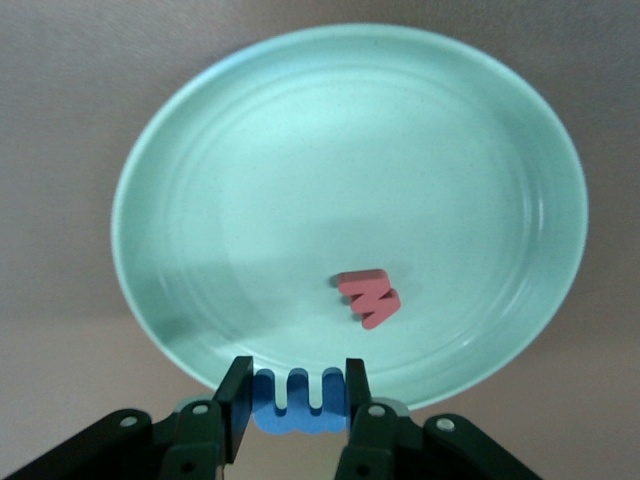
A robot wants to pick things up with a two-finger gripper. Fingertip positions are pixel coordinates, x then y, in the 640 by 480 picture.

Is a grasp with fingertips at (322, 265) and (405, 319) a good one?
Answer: Yes

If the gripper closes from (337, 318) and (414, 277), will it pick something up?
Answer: Yes

